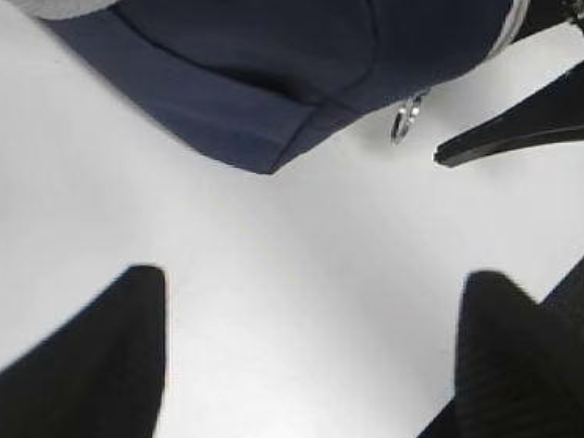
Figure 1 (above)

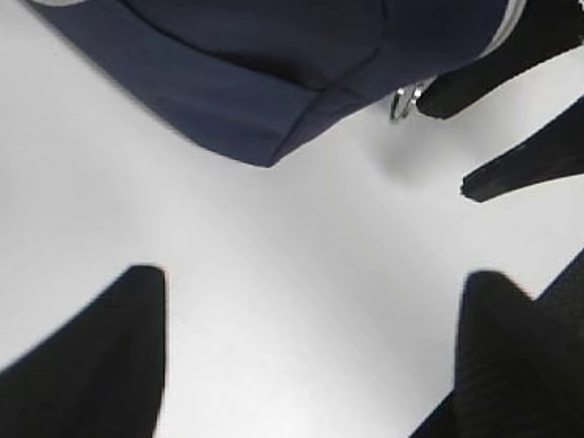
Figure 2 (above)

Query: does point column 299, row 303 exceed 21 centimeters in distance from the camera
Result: yes
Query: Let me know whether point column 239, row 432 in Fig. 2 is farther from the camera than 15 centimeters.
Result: yes
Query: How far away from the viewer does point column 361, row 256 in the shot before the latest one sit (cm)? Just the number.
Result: 30.7
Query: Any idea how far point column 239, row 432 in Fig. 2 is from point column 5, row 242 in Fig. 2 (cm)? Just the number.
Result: 10.7
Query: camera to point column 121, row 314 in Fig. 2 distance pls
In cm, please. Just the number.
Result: 10.0
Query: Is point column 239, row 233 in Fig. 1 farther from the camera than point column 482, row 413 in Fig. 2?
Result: yes
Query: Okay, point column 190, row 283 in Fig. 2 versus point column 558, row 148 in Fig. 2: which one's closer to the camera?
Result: point column 558, row 148 in Fig. 2
